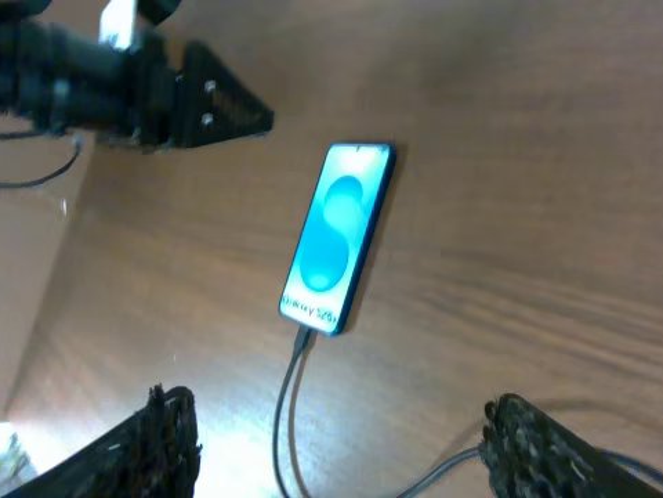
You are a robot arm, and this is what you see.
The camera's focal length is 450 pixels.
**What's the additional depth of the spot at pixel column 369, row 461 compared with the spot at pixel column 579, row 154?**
~1.7 inches.

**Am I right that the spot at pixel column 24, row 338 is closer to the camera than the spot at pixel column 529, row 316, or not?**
No.

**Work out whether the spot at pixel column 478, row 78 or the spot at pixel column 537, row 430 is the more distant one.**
The spot at pixel column 478, row 78.

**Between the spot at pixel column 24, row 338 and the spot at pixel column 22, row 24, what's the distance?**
~28.6 inches.

